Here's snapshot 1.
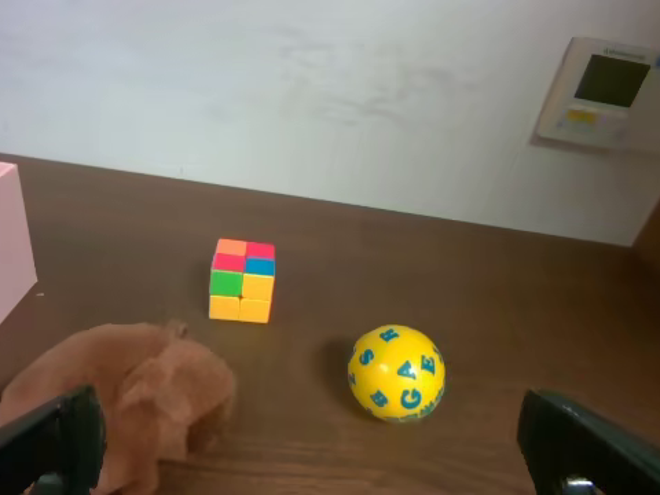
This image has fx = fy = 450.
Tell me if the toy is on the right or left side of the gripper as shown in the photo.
left

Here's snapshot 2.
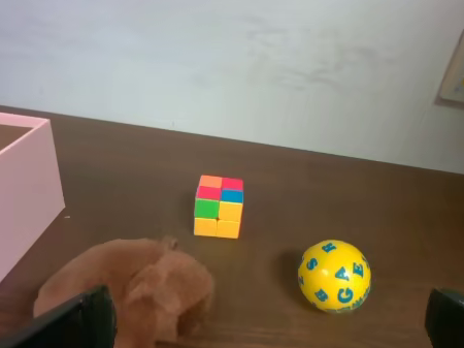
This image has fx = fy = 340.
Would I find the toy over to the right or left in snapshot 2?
left

